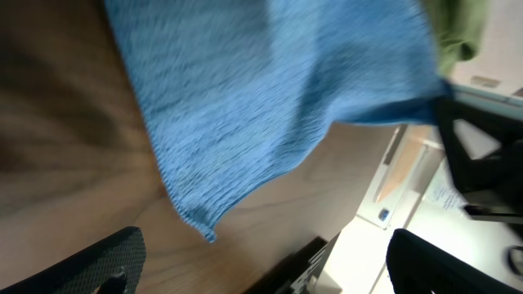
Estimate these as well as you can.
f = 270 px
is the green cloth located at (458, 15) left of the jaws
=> No.
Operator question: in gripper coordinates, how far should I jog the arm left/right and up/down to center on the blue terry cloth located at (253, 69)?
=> Left 0.5 centimetres; up 4.3 centimetres.
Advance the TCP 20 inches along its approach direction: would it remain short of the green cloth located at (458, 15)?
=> No.
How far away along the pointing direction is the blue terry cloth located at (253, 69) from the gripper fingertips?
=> Approx. 10.0 centimetres.
